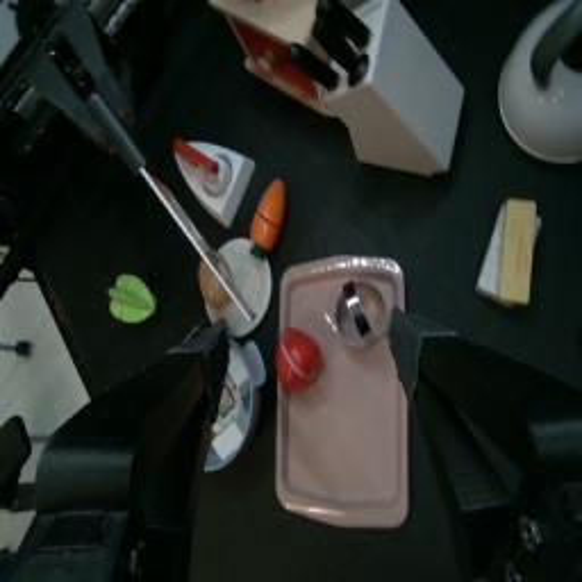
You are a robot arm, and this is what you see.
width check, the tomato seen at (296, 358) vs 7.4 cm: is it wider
no

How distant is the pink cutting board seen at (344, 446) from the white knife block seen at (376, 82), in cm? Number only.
28.4

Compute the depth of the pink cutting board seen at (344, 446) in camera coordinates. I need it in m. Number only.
0.402

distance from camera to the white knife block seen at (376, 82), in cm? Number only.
31.4

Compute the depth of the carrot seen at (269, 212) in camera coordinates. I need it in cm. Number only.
44.8

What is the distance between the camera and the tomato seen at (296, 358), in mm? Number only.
392

